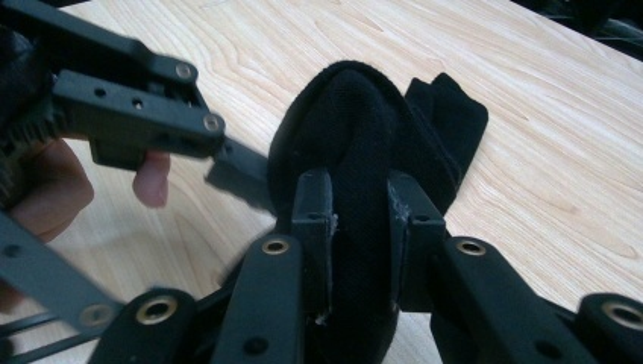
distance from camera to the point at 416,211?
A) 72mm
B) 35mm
A)
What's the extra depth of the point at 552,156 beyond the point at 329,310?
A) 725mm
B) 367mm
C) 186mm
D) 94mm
C)
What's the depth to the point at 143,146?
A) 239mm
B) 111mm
B)
